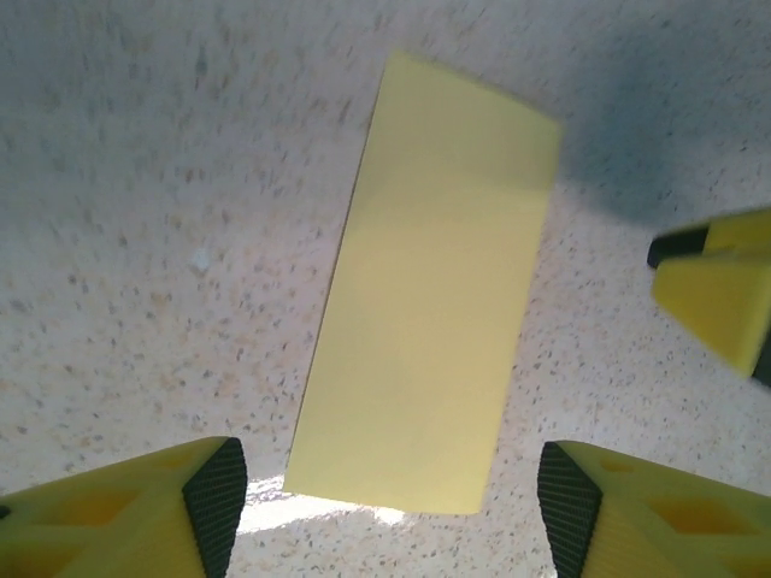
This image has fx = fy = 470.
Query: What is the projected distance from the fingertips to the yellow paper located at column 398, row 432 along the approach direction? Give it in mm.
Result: 91
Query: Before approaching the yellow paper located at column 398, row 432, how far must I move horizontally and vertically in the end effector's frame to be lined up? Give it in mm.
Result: right: 3; down: 81
